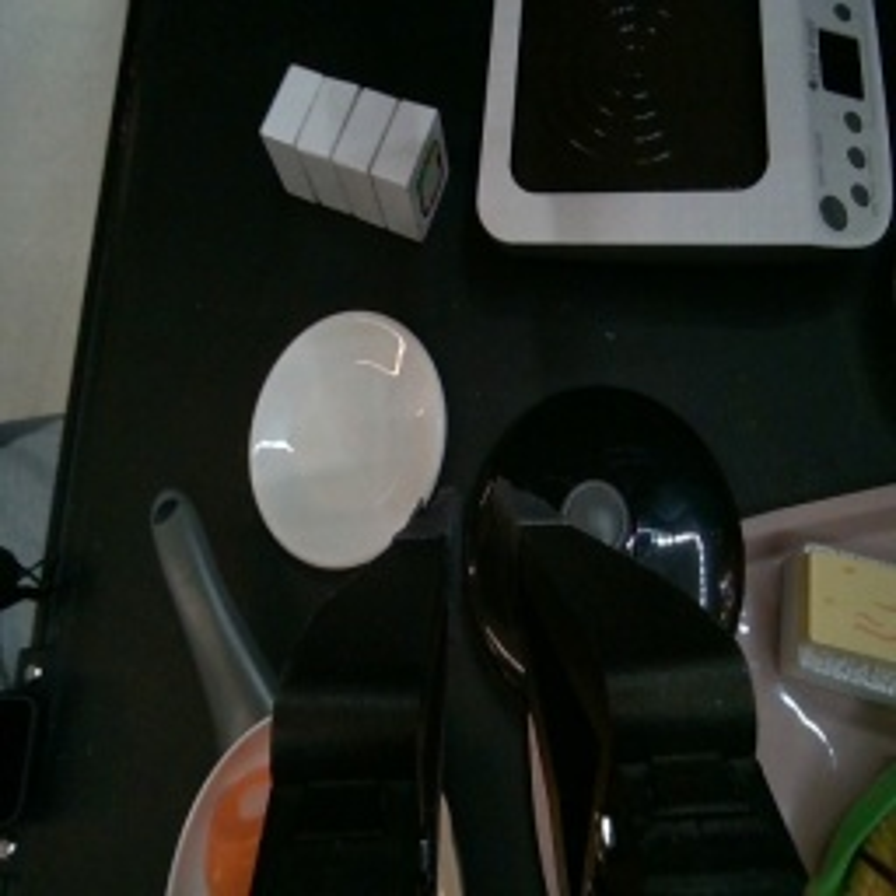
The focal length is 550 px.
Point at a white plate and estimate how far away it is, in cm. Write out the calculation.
Location: (351, 425)
Endpoints: (259, 396), (431, 482)
Apparent size = √((431 − 259)² + (482 − 396)²) = 192 px
Real size ≈ 9.9 cm
Depth = focal length × real size ÷ apparent size = 550 × 9.9 ÷ 192 = 28.4 cm
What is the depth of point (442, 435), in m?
0.261
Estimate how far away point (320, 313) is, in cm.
30.2
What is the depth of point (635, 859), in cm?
6.4
